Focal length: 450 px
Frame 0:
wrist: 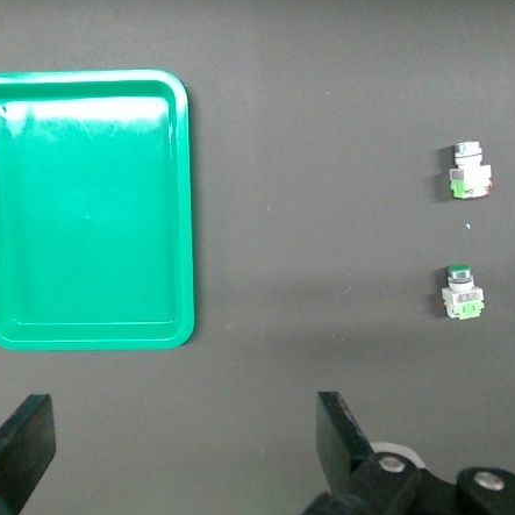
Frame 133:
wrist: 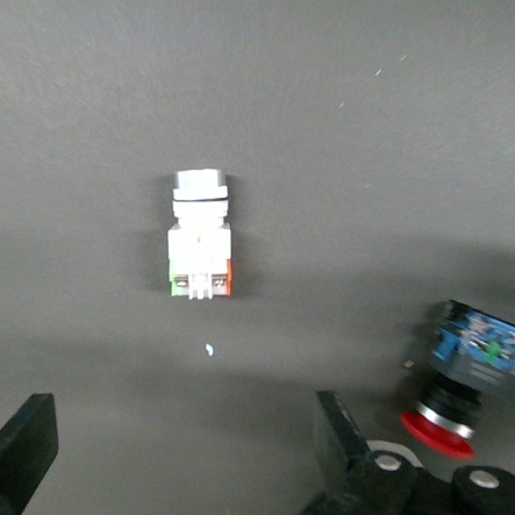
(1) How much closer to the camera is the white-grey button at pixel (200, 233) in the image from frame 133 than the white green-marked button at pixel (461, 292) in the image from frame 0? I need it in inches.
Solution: 12.9
